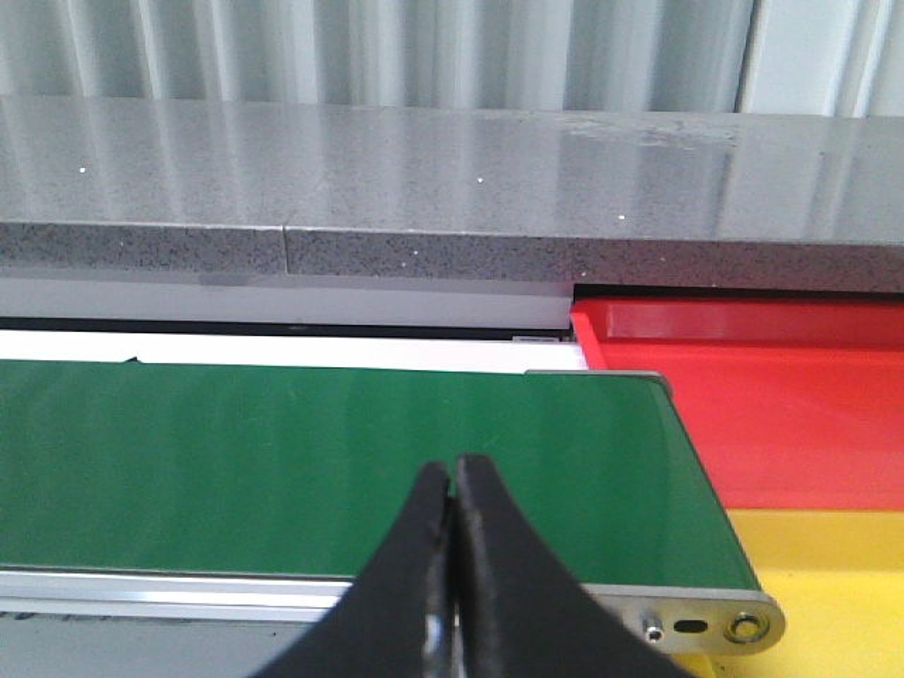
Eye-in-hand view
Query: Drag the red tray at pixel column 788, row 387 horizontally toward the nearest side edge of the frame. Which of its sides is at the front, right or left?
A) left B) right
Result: B
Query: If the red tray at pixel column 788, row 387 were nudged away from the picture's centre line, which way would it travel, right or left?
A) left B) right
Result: B
